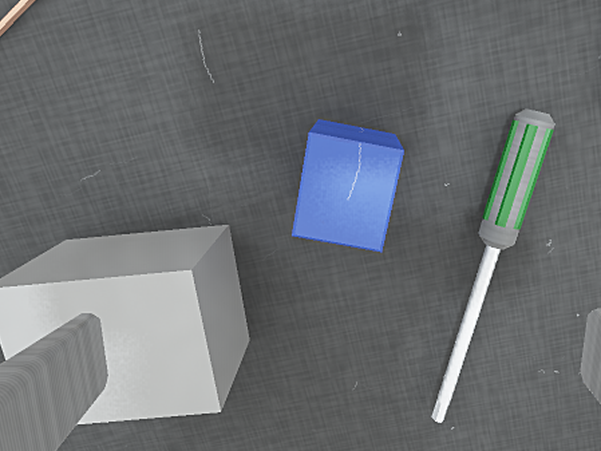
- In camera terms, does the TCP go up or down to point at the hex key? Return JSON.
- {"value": "up"}
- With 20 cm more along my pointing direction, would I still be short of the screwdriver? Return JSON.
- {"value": false}
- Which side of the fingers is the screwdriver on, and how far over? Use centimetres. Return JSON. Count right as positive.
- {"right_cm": 5.8}
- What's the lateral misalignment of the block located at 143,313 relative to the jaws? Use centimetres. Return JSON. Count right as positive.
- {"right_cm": -6.7}
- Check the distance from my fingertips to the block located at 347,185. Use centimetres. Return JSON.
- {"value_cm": 6.6}
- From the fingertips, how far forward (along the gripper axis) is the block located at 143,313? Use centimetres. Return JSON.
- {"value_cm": 6.0}
